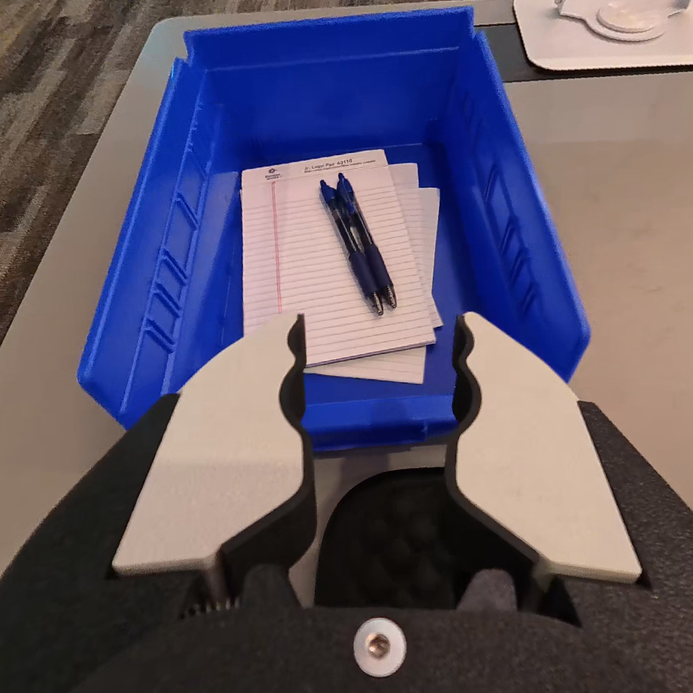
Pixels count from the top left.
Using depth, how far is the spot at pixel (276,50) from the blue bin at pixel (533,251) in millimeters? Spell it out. two hundred fifty-eight millimetres
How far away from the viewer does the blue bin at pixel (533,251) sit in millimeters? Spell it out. two hundred twelve millimetres
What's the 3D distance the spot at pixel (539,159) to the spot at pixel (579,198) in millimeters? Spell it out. fifty-five millimetres
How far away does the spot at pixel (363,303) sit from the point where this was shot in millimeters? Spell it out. three hundred four millimetres
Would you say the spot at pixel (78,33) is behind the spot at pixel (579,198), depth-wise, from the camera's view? yep
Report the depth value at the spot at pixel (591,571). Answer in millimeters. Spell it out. fifty-nine millimetres
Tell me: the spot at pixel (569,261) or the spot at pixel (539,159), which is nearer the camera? the spot at pixel (569,261)
